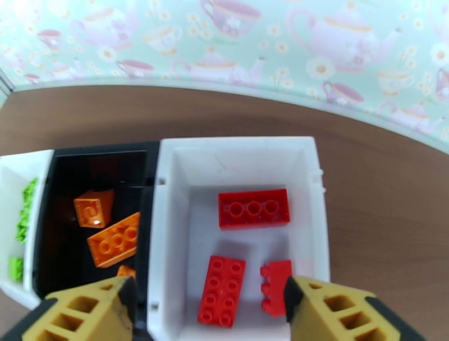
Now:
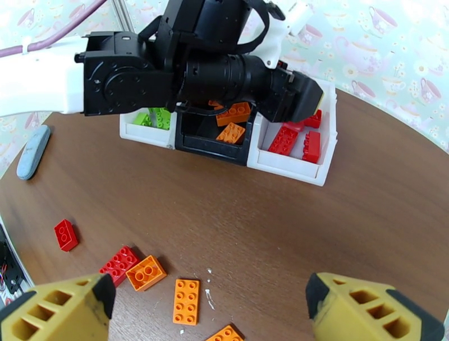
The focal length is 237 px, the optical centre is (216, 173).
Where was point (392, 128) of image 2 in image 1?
[399, 159]
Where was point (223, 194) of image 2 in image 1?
out of view
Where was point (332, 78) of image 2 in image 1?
[288, 83]
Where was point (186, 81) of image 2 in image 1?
moved
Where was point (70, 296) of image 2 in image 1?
on the gripper
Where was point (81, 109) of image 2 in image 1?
moved
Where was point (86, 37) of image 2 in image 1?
moved
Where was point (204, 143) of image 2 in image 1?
hidden
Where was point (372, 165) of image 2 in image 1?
[380, 253]
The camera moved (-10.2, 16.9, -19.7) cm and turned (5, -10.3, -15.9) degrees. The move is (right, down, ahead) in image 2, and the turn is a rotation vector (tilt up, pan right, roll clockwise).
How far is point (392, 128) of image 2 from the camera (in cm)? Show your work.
Same point in image 1: (399, 159)
Lens distortion: too large to triangulate
Estimated depth ≈ 38.4 cm
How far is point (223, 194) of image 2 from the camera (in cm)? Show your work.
Same point in image 1: out of view, so can't triangulate
Estimated depth ≈ 35.8 cm
